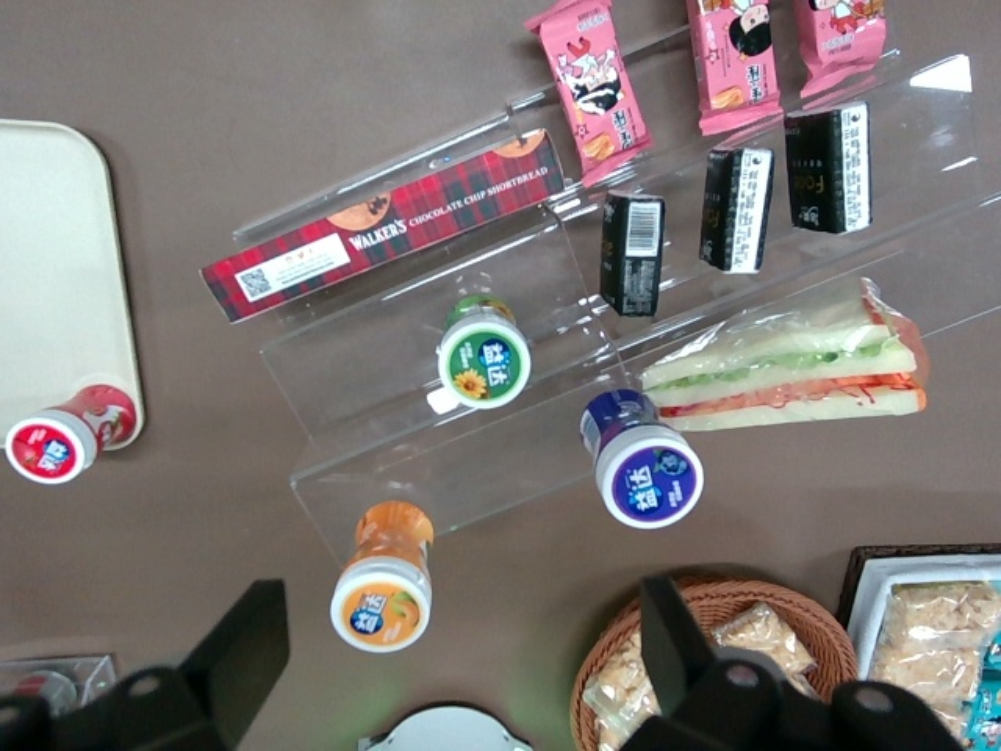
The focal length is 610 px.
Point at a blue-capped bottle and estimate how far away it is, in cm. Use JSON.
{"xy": [643, 463], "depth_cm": 31.2}
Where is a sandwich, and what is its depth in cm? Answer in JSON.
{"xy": [790, 365], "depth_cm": 30.9}
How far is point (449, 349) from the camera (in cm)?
34.8
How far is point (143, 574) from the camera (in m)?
0.576
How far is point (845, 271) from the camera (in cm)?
52.6
